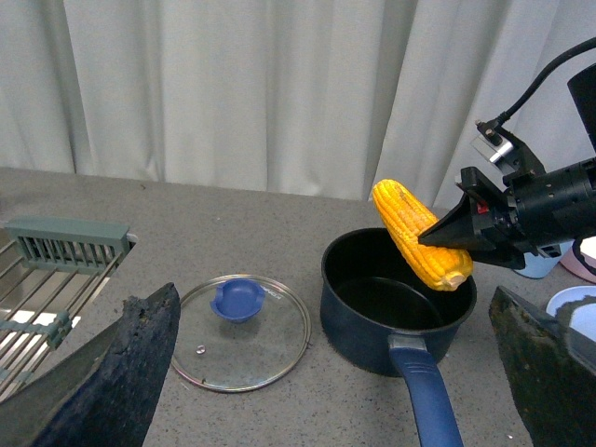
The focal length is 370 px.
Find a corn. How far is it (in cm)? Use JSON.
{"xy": [441, 267], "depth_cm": 33.4}
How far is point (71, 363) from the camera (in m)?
0.069
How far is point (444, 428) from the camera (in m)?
0.256
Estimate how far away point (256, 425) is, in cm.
34.4
